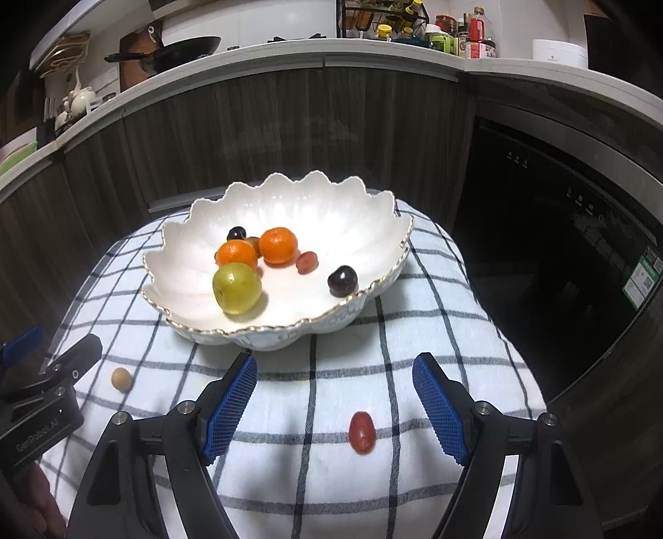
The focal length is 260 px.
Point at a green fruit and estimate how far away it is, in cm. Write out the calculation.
Pixel: (235, 283)
Opposite edges: (237, 262), (237, 314)
Size in pixels = 314 − 262 = 52 px
Actual size ≈ 4.6 cm
Depth = focal length × actual size ÷ size in pixels = 260 × 4.6 ÷ 52 = 23.0 cm
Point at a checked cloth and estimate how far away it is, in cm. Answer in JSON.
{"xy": [291, 476], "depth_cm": 13.5}
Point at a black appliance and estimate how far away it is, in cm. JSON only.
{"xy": [551, 240], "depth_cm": 35.3}
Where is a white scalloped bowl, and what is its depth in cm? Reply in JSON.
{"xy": [353, 227], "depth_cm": 31.7}
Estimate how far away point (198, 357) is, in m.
0.21
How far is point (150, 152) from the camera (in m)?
0.53
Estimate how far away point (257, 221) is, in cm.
34.7
